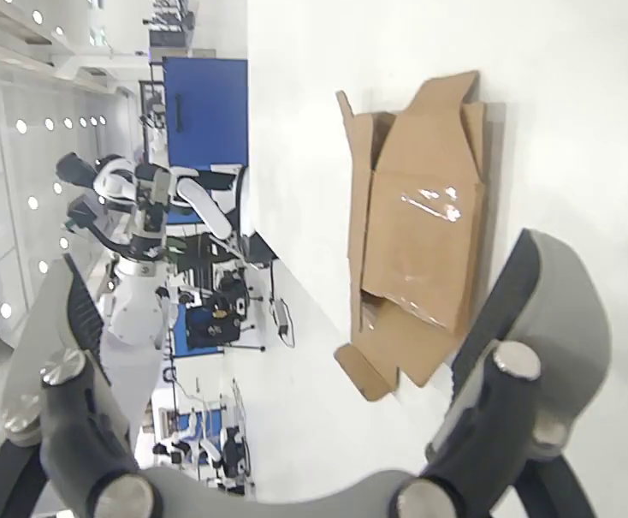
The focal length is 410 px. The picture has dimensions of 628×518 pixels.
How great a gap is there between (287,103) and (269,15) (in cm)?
17.1

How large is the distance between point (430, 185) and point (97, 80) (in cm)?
791.6

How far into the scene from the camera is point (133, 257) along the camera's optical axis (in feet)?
2.00

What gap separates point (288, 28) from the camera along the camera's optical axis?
1.695 ft

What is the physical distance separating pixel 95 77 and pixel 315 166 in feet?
25.36

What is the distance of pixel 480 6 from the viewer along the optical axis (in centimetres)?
21.3

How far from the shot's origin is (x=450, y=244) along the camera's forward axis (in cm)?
23.0

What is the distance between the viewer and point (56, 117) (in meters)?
6.60

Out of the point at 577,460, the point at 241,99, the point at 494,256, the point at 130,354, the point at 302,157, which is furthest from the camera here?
the point at 241,99

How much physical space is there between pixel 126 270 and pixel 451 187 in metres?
0.53

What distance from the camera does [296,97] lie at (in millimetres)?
501

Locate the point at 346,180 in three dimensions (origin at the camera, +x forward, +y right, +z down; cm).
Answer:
(38.4, 3.4, -7.5)

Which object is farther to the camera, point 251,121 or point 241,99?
point 241,99

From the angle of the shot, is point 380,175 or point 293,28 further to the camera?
point 293,28

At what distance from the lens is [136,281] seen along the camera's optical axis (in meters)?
0.61

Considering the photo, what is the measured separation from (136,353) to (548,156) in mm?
624

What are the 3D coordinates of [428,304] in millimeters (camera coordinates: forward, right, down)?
(247, 67, 25)

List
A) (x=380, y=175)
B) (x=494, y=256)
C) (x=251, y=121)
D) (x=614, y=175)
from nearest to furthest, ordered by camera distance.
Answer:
(x=614, y=175) → (x=494, y=256) → (x=380, y=175) → (x=251, y=121)

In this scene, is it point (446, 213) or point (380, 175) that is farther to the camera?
point (380, 175)

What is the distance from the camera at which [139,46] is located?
6.16 meters

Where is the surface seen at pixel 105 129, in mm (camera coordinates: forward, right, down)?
(6903, -3708, -2370)

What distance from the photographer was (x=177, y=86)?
145.8 cm

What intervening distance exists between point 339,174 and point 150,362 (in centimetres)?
46.2
